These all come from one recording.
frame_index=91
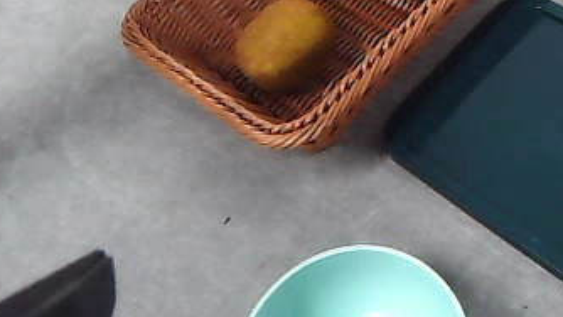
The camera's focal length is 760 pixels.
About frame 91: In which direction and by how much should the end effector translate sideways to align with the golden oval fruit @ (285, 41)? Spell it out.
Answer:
Seven centimetres to the left.
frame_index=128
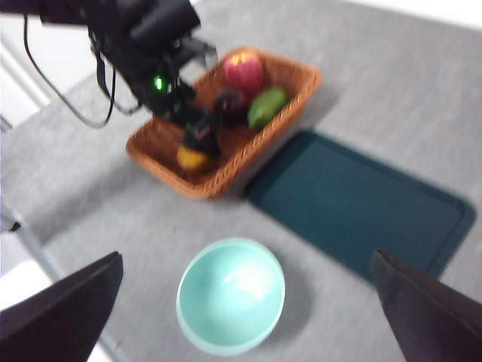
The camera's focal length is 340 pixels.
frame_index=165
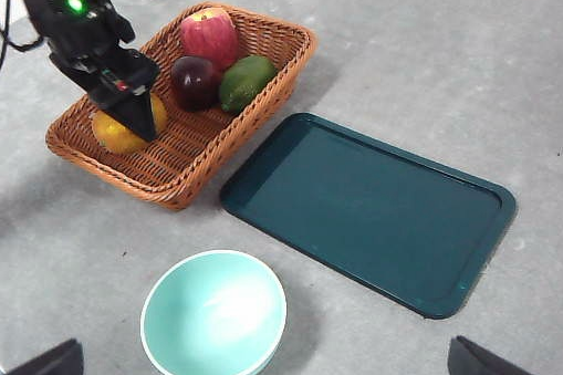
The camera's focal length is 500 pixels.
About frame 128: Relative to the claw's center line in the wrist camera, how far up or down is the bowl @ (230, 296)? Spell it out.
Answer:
Twenty-one centimetres down.
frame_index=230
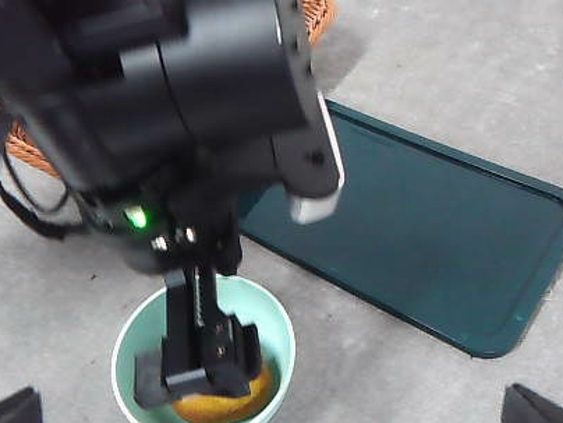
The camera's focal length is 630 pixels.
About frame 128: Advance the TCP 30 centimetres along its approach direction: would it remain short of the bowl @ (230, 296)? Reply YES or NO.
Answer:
NO.
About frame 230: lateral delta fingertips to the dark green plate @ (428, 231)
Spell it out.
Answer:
Twelve centimetres to the right.
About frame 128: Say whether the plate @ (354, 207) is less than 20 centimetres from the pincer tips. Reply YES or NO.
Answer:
NO.
